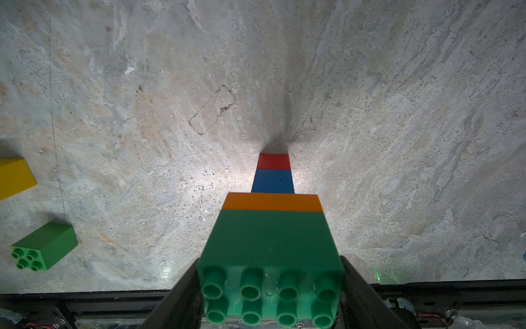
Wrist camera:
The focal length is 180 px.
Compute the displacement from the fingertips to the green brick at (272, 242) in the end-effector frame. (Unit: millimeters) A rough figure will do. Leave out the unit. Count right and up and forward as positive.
(1, 17, 0)
